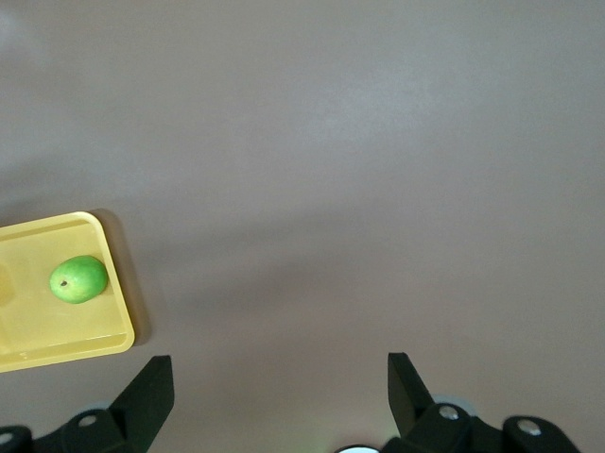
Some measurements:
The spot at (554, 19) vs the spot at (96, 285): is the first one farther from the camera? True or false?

false

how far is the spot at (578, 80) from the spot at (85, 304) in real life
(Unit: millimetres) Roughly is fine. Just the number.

908

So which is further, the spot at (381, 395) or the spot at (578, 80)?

spot at (381, 395)

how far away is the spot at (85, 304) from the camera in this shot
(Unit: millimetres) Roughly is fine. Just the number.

676

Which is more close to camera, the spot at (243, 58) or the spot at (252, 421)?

spot at (243, 58)

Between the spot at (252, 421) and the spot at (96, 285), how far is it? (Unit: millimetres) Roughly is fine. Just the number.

383

